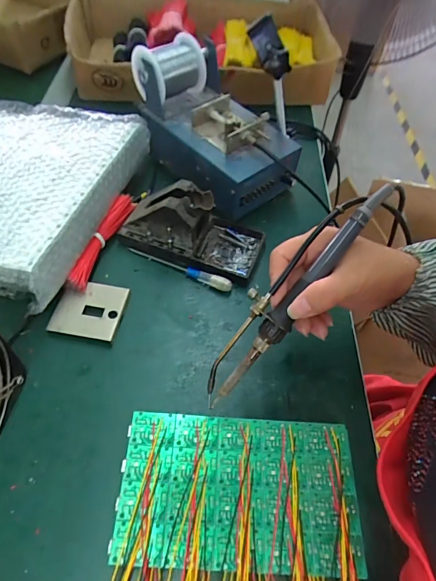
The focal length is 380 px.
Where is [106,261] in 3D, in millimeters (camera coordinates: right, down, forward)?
(-127, -33, 438)

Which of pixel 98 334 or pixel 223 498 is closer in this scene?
pixel 223 498

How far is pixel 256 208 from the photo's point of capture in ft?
1.608

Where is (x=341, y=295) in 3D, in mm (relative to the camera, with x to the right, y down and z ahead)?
(87, 4, 271)

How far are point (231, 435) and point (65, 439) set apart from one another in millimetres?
140

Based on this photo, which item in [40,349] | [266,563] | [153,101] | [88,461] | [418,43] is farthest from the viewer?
[418,43]

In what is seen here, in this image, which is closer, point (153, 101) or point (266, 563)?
point (266, 563)

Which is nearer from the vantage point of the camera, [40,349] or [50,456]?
[50,456]

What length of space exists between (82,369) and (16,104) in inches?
15.47

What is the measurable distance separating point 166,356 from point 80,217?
166 millimetres

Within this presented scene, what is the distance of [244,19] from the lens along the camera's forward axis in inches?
28.26

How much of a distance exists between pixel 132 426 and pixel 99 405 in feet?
0.173

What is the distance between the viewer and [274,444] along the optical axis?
30.7 cm

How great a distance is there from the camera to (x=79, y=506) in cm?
29.5

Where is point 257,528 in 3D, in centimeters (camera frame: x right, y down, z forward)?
(2.8, 16.9, 27.3)

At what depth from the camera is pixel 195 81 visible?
0.510 meters

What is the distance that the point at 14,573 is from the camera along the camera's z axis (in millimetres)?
271

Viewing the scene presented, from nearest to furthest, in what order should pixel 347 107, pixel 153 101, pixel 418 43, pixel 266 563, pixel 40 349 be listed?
pixel 266 563 < pixel 40 349 < pixel 153 101 < pixel 418 43 < pixel 347 107

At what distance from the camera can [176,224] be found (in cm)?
41.4

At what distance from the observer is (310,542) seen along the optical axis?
0.885 ft

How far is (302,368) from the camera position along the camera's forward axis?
37.6 cm

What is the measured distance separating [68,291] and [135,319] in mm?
74

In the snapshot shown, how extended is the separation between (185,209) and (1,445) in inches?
10.68
